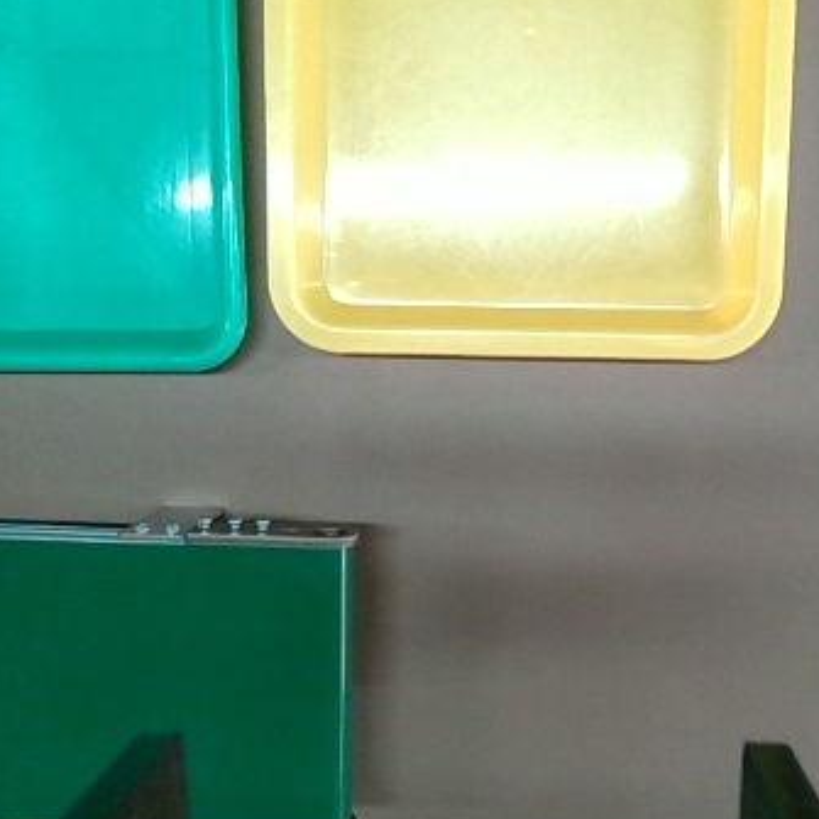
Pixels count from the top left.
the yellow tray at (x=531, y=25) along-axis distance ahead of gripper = 14in
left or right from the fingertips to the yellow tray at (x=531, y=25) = Right
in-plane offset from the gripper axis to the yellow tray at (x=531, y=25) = 1in to the right; 9in up
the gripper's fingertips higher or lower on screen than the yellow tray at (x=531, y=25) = Lower
